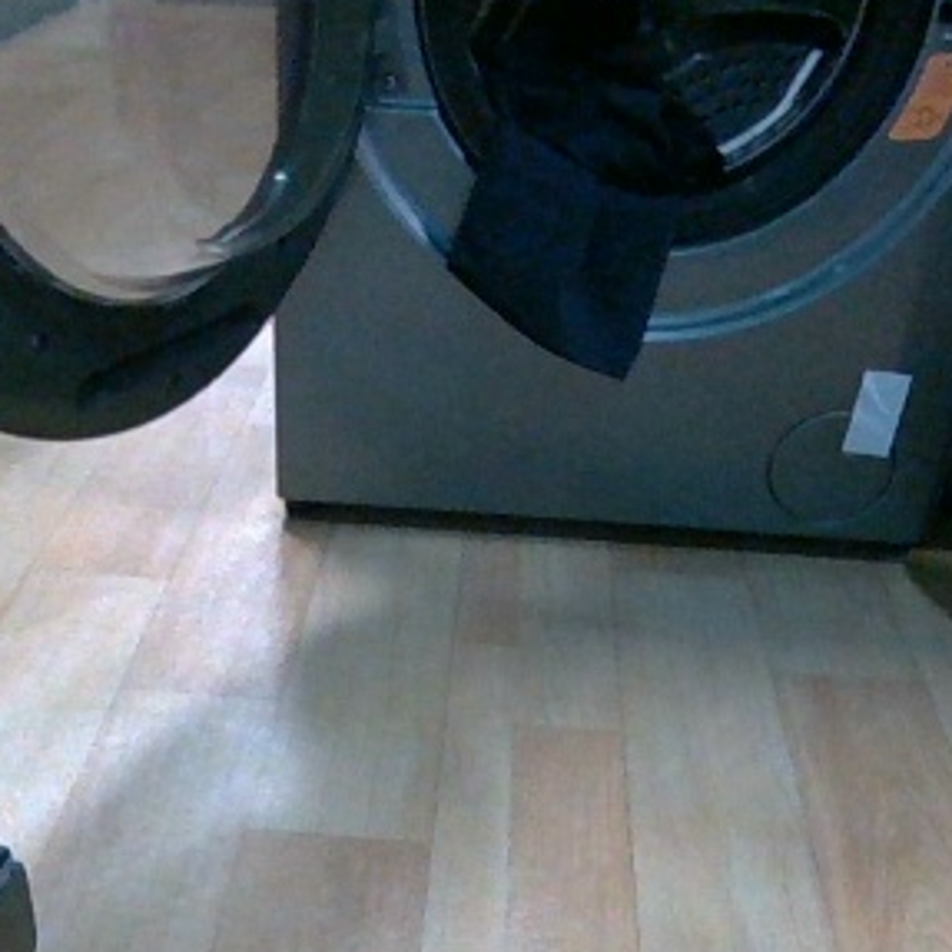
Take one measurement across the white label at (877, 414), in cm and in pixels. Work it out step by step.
True size: about 7.4 cm
Edges: (865, 455), (890, 373)
Apparent size = sqrt((890 - 865)^2 + (455 - 373)^2) = 86 px
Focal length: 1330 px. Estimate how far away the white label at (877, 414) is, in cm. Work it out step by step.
Depth = focal length * true size / apparent size = 1330 * 7.4 / 86 = 114.4 cm
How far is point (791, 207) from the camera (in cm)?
103.7
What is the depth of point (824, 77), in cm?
98.7
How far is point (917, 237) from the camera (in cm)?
105.1
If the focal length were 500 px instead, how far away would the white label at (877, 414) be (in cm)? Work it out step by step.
Depth = focal length * true size / apparent size = 500 * 7.4 / 86 = 43.0 cm
